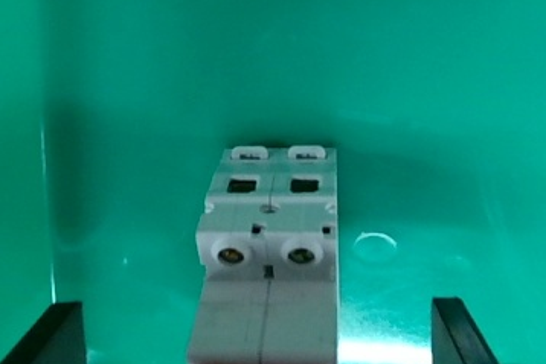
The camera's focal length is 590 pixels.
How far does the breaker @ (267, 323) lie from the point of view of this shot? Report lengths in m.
0.138 meters
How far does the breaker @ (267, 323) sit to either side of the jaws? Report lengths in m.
0.004 meters to the right
